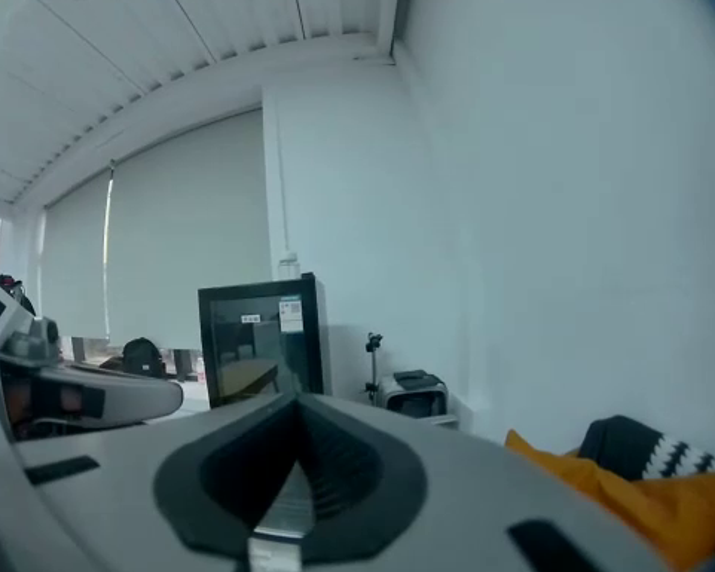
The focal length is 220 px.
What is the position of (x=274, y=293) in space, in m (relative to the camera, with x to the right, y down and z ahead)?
(-0.234, 0.021, 0.604)

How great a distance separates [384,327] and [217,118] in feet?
6.647

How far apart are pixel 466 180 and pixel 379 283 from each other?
691mm

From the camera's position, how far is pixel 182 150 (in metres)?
1.313

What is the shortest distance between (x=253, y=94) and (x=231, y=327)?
182.8 centimetres

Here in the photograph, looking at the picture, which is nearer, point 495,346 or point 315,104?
point 495,346

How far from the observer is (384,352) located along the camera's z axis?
1.198m

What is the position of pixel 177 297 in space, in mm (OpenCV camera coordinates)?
(-1273, 86, 1279)

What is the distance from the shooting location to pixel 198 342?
128.7 cm

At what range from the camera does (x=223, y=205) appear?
52.01 inches

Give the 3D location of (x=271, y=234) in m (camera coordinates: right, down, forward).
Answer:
(-0.497, -0.311, 1.228)

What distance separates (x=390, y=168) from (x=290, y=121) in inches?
29.45

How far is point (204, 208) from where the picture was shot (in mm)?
1311

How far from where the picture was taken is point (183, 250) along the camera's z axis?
1290 millimetres

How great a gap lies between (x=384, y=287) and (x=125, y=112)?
261.2 cm

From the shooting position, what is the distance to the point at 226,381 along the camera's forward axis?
1.938 ft

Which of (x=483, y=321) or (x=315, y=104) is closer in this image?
(x=483, y=321)

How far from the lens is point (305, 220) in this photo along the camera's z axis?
4.074 feet

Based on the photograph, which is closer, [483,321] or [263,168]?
[483,321]

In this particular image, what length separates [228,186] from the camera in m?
1.328

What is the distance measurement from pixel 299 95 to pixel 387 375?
74.48 inches
